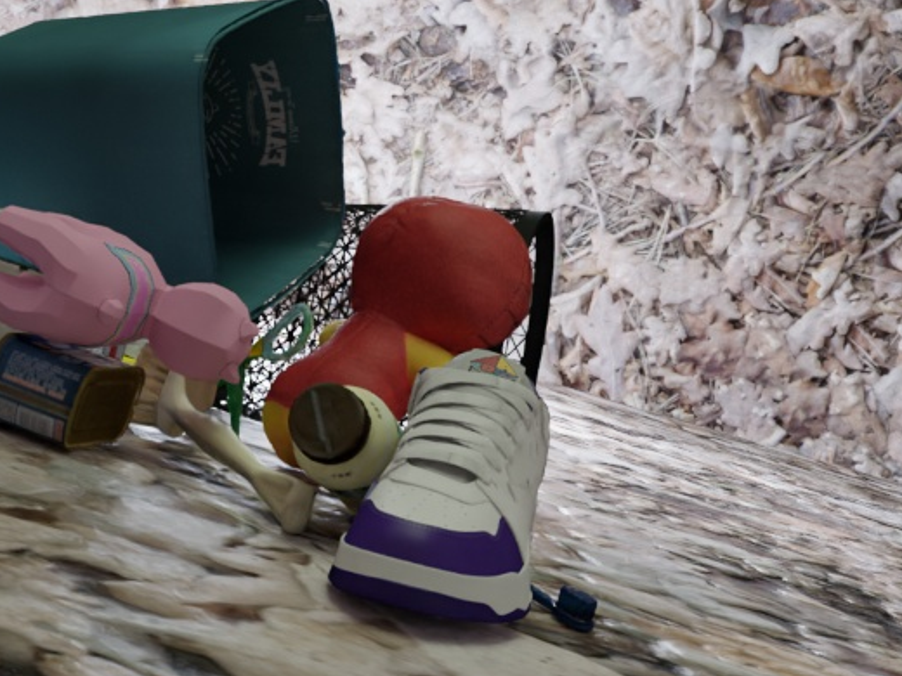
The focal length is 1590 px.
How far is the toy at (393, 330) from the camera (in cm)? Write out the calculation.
Edge pixels: (457, 200), (299, 467)
Actual span across the view ~ 20.1 cm
Span in the image = sqrt((457 - 299)**2 + (467 - 200)**2) = 310 px
Depth = focal length * actual span / span in the image = 1590 * 20.1 / 310 = 103.1 cm
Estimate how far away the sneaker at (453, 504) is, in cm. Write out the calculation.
Edge pixels: (468, 351), (468, 621)
Actual span across the view ~ 13.4 cm
Span in the image = 621 - 351 = 270 px
Depth = focal length * actual span / span in the image = 1590 * 13.4 / 270 = 78.9 cm
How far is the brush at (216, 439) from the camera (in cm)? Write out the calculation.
Edge pixels: (144, 380), (311, 518)
Actual span across the view ~ 12.8 cm
Span in the image = sqrt((311 - 144)**2 + (518 - 380)**2) = 217 px
Depth = focal length * actual span / span in the image = 1590 * 12.8 / 217 = 93.8 cm
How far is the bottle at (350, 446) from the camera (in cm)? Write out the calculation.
Edge pixels: (288, 430), (401, 430)
Actual span across the view ~ 6.2 cm
Span in the image = 401 - 288 = 113 px
Depth = focal length * actual span / span in the image = 1590 * 6.2 / 113 = 87.2 cm
